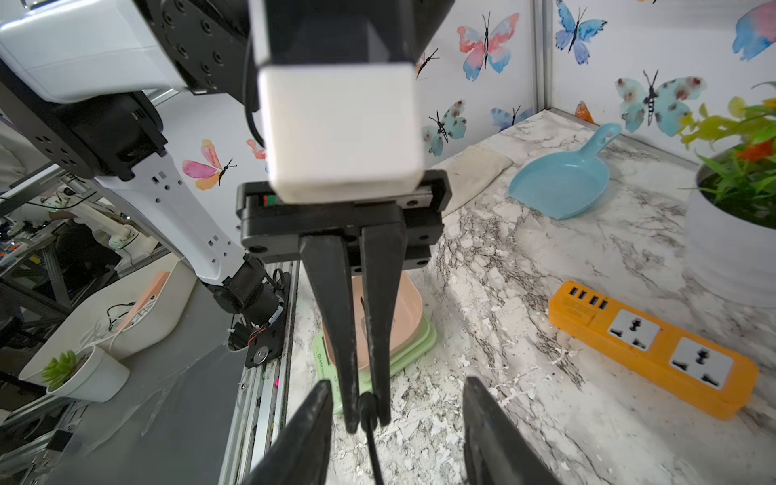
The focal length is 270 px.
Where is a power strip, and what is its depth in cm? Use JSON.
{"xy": [709, 376], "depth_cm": 23.7}
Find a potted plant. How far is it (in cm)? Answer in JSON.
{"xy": [87, 376], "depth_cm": 53.6}
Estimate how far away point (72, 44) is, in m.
0.178
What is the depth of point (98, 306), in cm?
78.4
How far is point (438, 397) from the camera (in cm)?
33.7
